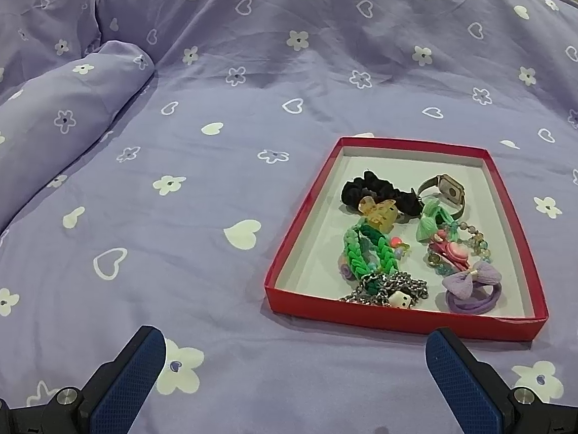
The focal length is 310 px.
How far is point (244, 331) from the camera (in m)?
0.22
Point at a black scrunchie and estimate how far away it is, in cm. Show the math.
Location: (367, 184)
Edges: (342, 188), (416, 196)
Size in the image = sqrt((416 - 342)^2 + (196 - 188)^2) = 74 px
True size ≈ 7.9 cm
Depth = focal length * true size / size in the image = 310 * 7.9 / 74 = 33.1 cm
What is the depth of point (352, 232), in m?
0.26
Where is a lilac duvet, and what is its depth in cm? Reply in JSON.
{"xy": [122, 118], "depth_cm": 54.2}
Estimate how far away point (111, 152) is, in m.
0.46
